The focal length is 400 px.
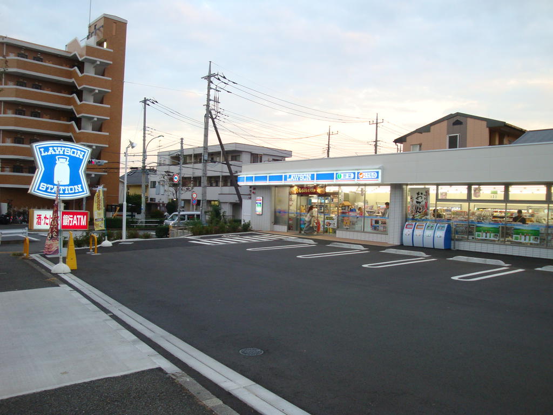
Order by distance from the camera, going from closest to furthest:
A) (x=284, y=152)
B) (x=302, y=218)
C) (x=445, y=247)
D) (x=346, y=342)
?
(x=346, y=342) < (x=445, y=247) < (x=302, y=218) < (x=284, y=152)

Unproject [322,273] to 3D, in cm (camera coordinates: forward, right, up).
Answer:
(1252, 145, -207)

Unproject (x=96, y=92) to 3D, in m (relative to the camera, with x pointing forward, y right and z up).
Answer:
(45.03, -20.35, 13.07)

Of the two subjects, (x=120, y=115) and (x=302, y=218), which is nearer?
(x=302, y=218)

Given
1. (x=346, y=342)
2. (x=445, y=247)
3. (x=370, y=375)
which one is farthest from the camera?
(x=445, y=247)

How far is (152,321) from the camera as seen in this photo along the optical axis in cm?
741

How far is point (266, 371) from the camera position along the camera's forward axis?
5.18 meters

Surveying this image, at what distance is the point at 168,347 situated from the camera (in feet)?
19.7

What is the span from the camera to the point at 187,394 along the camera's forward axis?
4453mm

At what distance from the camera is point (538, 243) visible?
16.3m

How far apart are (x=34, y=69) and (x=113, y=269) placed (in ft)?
130

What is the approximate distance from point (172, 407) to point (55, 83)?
5023cm

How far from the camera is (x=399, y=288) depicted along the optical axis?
10297 millimetres

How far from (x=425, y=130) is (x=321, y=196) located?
565 inches

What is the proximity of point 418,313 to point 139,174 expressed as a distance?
7089 cm

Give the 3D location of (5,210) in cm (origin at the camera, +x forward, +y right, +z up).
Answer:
(4166, -2846, -31)

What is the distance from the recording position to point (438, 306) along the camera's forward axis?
8586mm

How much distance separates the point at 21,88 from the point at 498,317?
47926mm

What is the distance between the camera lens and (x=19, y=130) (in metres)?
41.5

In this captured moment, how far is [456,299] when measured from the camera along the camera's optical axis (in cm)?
925

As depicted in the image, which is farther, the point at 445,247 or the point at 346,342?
the point at 445,247

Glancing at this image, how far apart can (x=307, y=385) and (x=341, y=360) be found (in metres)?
0.95

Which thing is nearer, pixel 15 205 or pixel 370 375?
pixel 370 375
